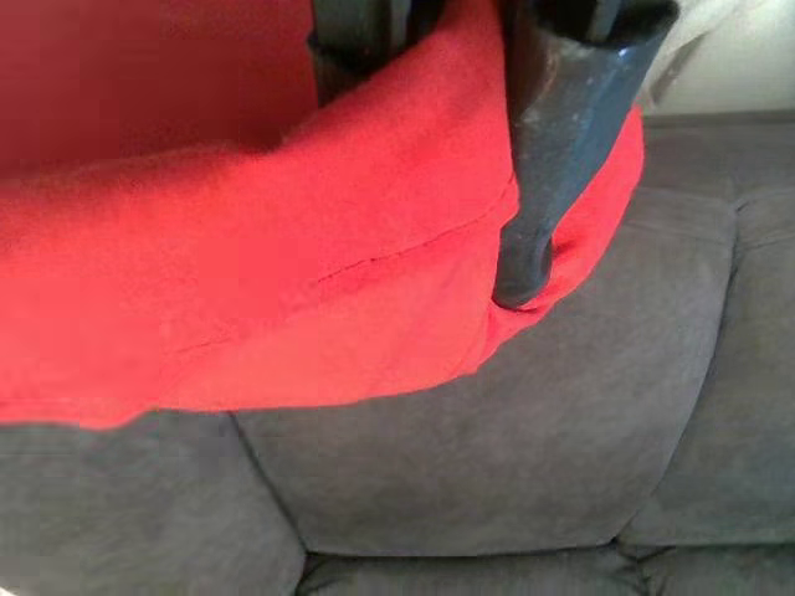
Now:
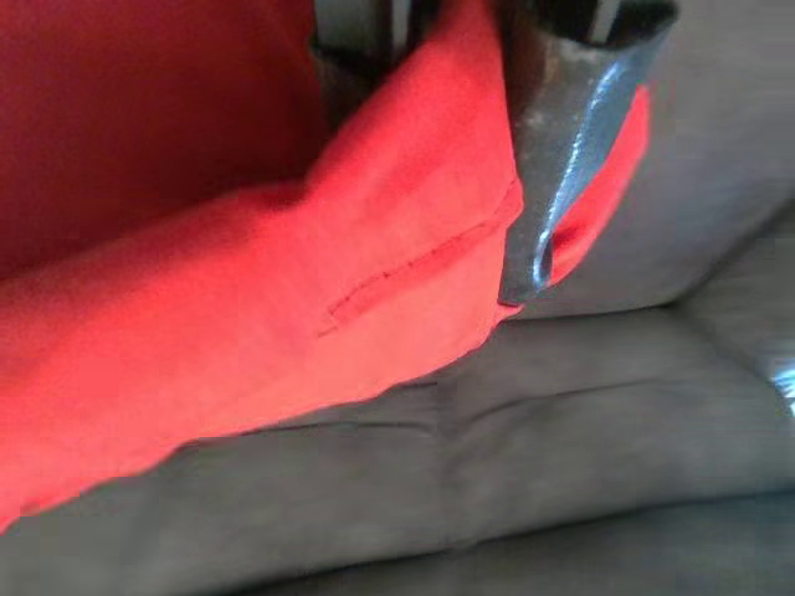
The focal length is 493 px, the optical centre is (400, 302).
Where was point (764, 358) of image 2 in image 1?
out of view
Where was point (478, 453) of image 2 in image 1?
out of view
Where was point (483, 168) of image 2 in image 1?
moved
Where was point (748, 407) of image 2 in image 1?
out of view
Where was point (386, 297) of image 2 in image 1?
moved
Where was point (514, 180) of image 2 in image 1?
moved
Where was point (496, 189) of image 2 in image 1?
moved
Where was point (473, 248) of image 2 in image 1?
moved
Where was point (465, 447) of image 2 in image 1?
out of view
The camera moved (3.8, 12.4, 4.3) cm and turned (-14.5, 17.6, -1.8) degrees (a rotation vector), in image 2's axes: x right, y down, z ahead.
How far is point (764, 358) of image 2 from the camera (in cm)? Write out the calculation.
In image 1: out of view, so can't triangulate
Depth by eye: about 85.6 cm
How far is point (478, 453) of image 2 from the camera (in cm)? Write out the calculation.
In image 1: out of view, so can't triangulate
Depth by eye: about 72.4 cm
